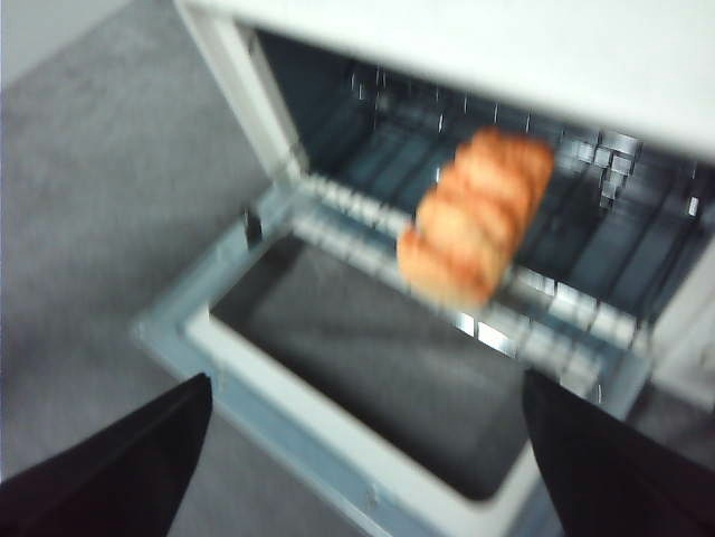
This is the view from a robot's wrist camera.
Prompt: Let me know whether the bread near (475,218) is farther from the camera than 200 mm. (yes/no)
Response: yes

Prompt: From this vantage point, how far off is the surface at (636,333)?
Response: 264 mm

Prompt: Out of the surface at (456,24) and the surface at (133,472), which is closer in?
Response: the surface at (133,472)

Prompt: Length of the straight line joining the bread near (475,218) and the surface at (636,333)?
Response: 103 mm

